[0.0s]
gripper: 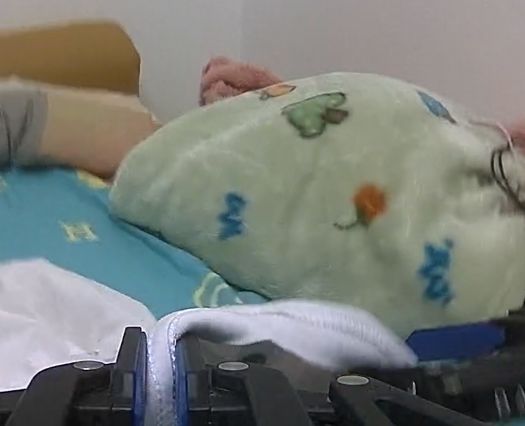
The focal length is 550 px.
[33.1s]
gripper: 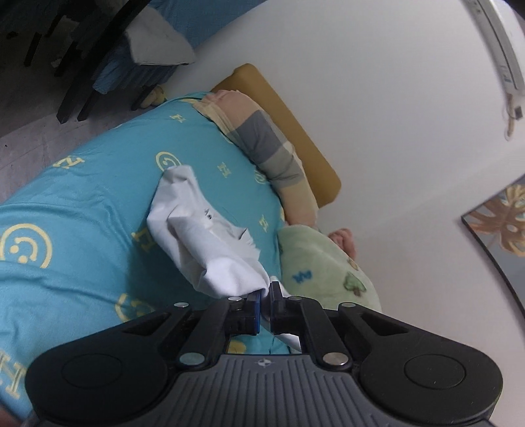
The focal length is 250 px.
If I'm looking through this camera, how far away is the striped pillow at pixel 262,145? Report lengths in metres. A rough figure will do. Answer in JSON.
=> {"result_m": 0.81}
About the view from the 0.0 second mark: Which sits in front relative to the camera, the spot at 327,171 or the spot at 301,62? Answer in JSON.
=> {"result": "spot at 327,171"}
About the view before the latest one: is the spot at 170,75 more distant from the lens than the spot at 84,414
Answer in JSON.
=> {"result": true}
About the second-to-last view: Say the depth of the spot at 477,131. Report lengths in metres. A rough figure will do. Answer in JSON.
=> {"result_m": 0.65}
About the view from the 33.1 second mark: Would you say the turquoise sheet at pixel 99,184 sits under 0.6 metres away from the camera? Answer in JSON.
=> {"result": true}
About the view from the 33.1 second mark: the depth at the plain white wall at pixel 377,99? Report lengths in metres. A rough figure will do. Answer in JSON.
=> {"result_m": 1.02}
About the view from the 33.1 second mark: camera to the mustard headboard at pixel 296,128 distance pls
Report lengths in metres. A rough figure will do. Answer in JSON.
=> {"result_m": 1.07}
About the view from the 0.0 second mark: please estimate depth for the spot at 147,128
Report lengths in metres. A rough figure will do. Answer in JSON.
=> {"result_m": 0.90}
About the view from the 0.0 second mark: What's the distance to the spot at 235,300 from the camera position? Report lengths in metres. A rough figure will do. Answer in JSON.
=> {"result_m": 0.55}
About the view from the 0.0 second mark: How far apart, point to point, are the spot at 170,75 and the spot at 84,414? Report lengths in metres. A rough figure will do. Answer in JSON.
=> {"result_m": 1.34}
